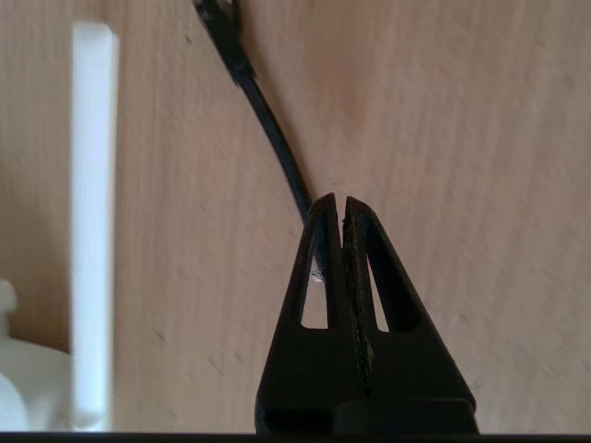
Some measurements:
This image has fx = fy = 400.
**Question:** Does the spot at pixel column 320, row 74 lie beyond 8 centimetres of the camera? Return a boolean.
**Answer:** True

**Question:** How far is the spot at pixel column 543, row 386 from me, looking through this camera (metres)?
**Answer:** 0.14 metres.

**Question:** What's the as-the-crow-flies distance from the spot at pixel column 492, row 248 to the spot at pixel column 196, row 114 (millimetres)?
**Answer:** 116 millimetres.

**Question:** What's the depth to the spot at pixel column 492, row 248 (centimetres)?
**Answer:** 13 centimetres.

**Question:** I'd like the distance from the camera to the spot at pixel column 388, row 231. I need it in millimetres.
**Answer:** 141 millimetres.

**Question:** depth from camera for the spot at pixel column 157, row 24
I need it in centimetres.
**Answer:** 15 centimetres.

